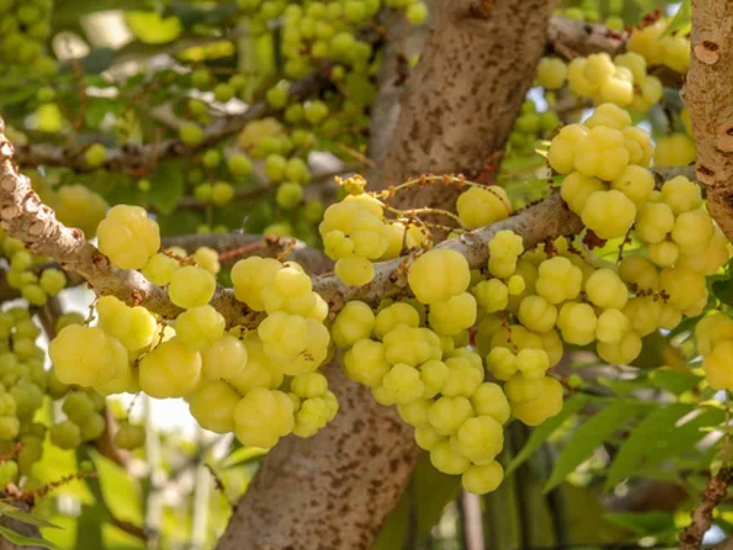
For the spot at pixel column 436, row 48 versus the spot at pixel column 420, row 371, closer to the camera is the spot at pixel column 420, row 371.
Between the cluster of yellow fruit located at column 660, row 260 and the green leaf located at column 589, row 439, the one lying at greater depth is the green leaf.
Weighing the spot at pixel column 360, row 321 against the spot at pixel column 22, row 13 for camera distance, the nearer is the spot at pixel column 360, row 321.
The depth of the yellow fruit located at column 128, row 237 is 58.2 cm.
